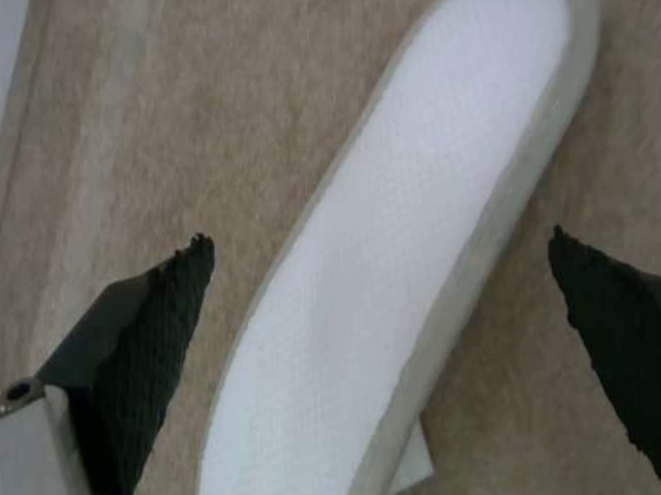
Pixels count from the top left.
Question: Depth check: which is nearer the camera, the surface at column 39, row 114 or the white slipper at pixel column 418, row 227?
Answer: the white slipper at pixel column 418, row 227

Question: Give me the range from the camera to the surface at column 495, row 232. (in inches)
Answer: about 5.3 inches

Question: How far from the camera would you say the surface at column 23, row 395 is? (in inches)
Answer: about 2.9 inches

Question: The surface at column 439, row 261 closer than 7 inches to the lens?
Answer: yes

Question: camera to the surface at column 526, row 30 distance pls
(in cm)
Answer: about 14.3 centimeters

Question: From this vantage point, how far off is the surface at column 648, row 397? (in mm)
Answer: about 84 millimeters

